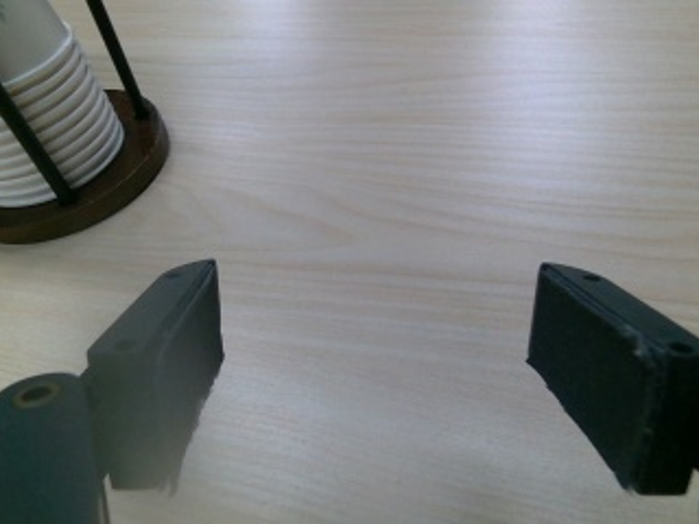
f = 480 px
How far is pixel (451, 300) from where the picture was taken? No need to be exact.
7 inches
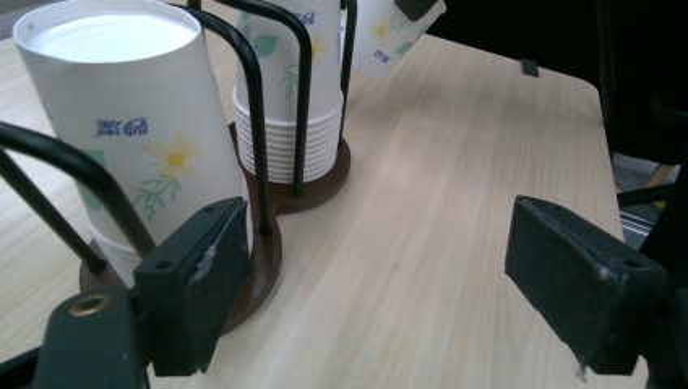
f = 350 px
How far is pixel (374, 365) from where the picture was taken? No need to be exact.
7 inches
